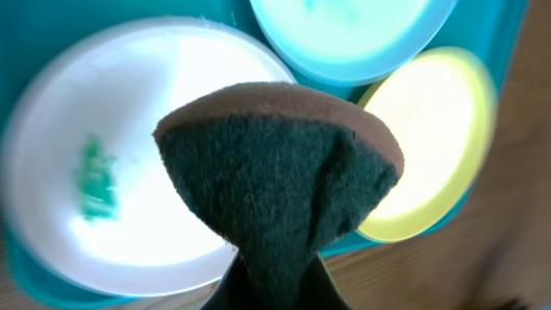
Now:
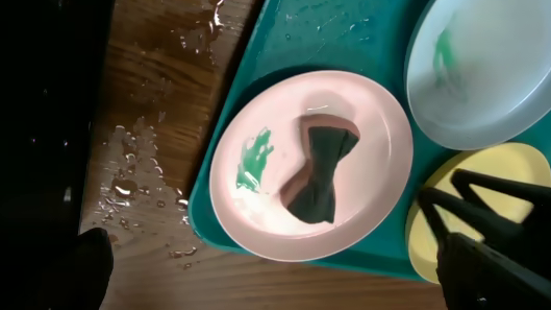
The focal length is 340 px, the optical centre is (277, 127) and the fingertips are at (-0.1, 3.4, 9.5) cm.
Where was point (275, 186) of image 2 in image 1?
[142, 201]
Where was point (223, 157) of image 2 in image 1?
[39, 191]
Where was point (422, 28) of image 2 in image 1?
out of view
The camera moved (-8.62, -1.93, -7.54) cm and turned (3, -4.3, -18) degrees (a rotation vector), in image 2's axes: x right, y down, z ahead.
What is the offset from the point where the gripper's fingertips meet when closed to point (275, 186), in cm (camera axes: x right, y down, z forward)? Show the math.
In image 1: (142, 201)
Lens distortion: small
Without the rotation = (142, 201) rotated by (-3, 4.3, 18) degrees = (151, 176)
Disparity in x = 151 − 275 = -124 px
Pixels from centre = 151 − 277 = -126 px
Depth = (focal length × move right − pixels from centre × move ahead) ÷ disparity = (340 × (-8.62) − (-126) × (-7.54)) ÷ (-124) = (-2930.8 − 950.04) ÷ (-124) = -3880.84 ÷ (-124) = 31.3 cm
Right of the camera = (x − centre x) × depth ÷ focal length = (275 − 277) × 31.3 ÷ 340 = -0.2 cm
Down from the camera = (y − centre y) × depth ÷ focal length = (186 − 127) × 31.3 ÷ 340 = 5.4 cm
Offset = (right, down, depth) − fingertips = (-0.2, 5.4, 31.3) − (-0.1, 3.4, 9.5) = (-0.1, 2.0, 21.8) cm
Between the fingers? no
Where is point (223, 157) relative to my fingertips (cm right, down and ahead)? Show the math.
In image 1: (39, 191)
Lens distortion: small
Without the rotation = (39, 191) rotated by (-3, 4.3, 18) degrees = (63, 136)
Disparity in x = 63 − 223 = -160 px
Pixels from centre = 63 − 277 = -214 px
Depth = (focal length × move right − pixels from centre × move ahead) ÷ disparity = (340 × (-8.62) − (-214) × (-7.54)) ÷ (-160) = (-2930.8 − 1613.56) ÷ (-160) = -4544.36 ÷ (-160) = 28.4 cm
Right of the camera = (x − centre x) × depth ÷ focal length = (223 − 277) × 28.4 ÷ 340 = -4.5 cm
Down from the camera = (y − centre y) × depth ÷ focal length = (157 − 127) × 28.4 ÷ 340 = 2.5 cm
Offset = (right, down, depth) − fingertips = (-4.5, 2.5, 28.4) − (-0.1, 3.4, 9.5) = (-4.4, -0.9, 18.9) cm
Between the fingers? no
